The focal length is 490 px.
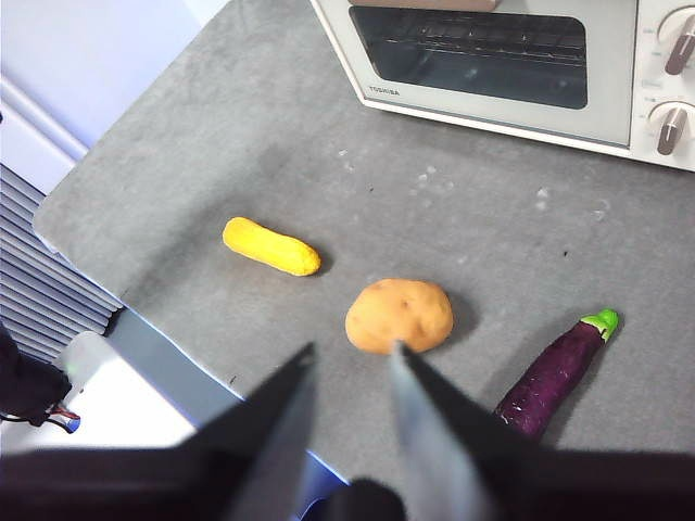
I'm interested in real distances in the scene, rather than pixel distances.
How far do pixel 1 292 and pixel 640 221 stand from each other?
1645 millimetres

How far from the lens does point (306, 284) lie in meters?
0.509

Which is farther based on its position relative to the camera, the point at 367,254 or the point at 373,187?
the point at 373,187

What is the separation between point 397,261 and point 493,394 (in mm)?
157

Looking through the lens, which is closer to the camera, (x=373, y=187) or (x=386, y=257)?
(x=386, y=257)

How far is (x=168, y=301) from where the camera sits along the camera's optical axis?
57.3 centimetres

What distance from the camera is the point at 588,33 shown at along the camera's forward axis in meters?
0.335

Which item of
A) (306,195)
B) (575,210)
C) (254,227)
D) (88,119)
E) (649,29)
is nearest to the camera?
(649,29)

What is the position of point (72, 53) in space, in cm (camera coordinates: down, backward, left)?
(-54.4, -129.9, 75.1)

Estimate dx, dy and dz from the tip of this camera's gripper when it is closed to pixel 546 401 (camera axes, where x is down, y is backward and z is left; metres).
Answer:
(0.071, -0.200, -0.129)

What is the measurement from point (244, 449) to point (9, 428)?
2.060 feet

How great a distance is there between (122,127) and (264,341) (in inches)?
21.41

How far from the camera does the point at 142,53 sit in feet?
4.631

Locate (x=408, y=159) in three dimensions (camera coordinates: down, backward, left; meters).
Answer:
(-0.111, -0.543, -0.058)

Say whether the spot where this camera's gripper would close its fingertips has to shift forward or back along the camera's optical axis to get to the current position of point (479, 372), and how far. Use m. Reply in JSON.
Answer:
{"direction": "forward", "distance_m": 0.261}

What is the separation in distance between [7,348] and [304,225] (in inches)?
12.48

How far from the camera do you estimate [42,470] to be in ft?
0.176

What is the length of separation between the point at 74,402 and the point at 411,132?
0.486 meters

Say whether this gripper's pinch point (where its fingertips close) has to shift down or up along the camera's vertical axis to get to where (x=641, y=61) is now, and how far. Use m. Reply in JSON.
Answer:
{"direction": "up", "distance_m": 0.158}

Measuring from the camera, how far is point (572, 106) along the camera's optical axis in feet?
1.318

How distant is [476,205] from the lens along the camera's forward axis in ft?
1.568

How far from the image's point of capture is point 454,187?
0.499 m

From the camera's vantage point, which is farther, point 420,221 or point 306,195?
point 306,195

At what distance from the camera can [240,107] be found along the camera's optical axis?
72.4cm

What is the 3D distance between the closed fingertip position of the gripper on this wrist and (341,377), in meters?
0.317

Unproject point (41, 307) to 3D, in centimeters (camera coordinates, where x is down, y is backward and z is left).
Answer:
(15.3, -154.4, 98.6)

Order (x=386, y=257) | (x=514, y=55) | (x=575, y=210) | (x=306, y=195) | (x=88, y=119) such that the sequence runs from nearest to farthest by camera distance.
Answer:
(x=514, y=55) → (x=575, y=210) → (x=386, y=257) → (x=306, y=195) → (x=88, y=119)
